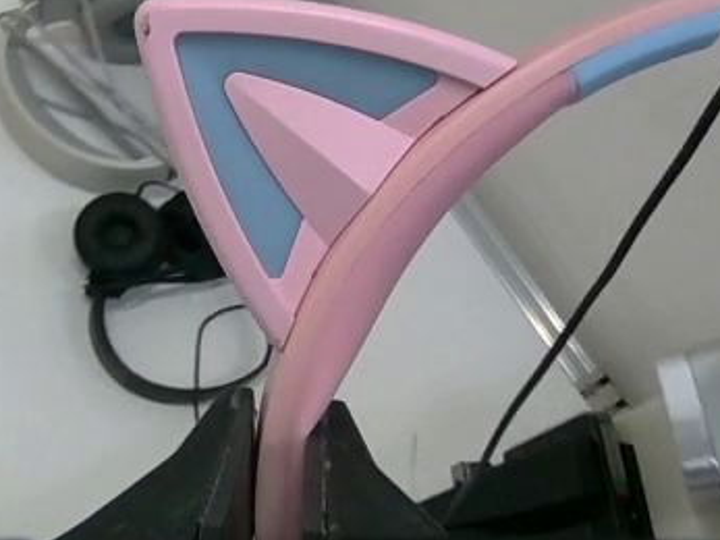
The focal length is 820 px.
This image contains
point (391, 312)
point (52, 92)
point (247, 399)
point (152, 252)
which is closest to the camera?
point (247, 399)

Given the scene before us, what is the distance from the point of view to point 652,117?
0.807 meters

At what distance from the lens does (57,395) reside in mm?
554

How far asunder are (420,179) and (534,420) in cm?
70.0

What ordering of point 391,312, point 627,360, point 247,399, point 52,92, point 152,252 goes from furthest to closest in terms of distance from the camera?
point 627,360 → point 391,312 → point 52,92 → point 152,252 → point 247,399

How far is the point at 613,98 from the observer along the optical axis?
32.71 inches

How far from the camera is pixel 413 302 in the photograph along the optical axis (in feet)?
2.564

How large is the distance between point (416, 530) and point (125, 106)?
0.635 m

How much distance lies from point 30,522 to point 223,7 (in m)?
0.476

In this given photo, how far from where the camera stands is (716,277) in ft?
2.625

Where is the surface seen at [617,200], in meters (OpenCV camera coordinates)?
(0.262, -0.070, 0.854)

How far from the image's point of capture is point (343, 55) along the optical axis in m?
0.110

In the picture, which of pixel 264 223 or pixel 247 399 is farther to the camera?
pixel 247 399

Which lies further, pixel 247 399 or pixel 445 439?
pixel 445 439

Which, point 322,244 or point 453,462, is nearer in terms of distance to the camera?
point 322,244

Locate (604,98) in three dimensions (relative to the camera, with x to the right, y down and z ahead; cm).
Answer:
(24.3, -17.0, 83.6)

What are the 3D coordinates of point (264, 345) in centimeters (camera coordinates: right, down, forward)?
(-7.9, 6.2, 66.4)

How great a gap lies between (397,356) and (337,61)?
0.632 m

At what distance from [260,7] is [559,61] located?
0.130 feet

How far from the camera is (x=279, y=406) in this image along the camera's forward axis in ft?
0.384

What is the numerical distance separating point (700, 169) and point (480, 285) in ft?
0.762

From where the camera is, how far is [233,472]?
99mm

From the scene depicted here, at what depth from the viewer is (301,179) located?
0.367 feet
